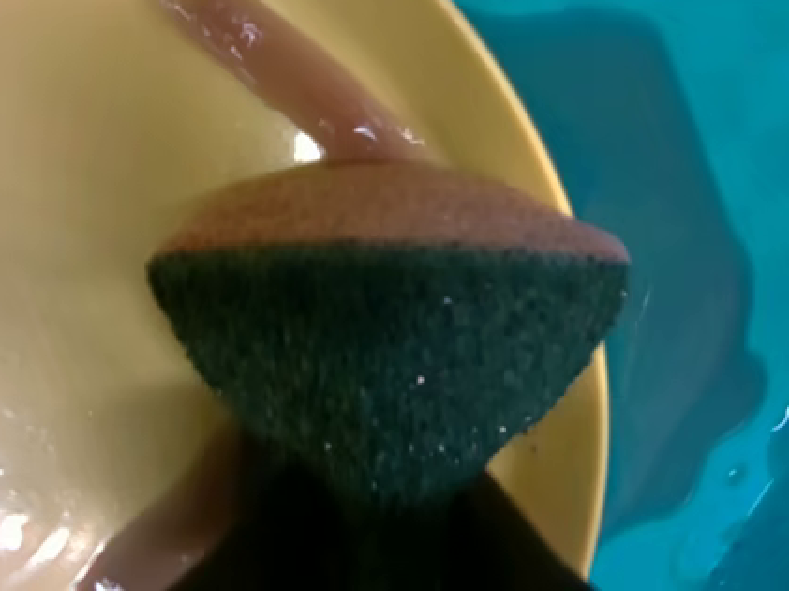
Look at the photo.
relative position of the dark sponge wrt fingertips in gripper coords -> right: 0.0 inches; up: 1.4 inches; back: 0.7 inches
